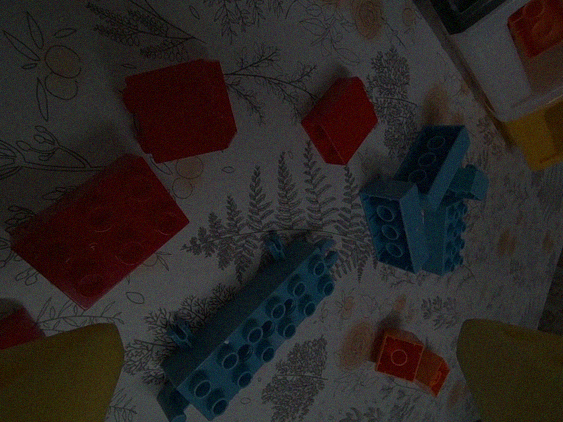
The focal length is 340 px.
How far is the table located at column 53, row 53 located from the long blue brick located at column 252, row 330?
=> 134 millimeters
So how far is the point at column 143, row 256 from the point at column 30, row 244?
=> 34 millimeters
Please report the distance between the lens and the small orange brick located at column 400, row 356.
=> 272 millimeters
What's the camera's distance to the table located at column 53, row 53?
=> 113 millimeters
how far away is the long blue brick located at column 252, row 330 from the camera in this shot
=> 161 millimeters
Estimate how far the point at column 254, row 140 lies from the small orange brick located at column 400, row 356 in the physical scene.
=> 211 millimeters
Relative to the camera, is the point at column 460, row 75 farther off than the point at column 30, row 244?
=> yes
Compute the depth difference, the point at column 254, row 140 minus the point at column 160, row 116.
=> 48 millimeters
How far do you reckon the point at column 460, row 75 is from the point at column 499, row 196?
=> 181 millimeters
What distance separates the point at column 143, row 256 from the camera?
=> 123 millimeters
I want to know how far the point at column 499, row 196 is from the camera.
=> 399 millimeters
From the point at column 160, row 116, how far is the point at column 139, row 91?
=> 11 millimeters
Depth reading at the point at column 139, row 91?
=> 118 millimeters
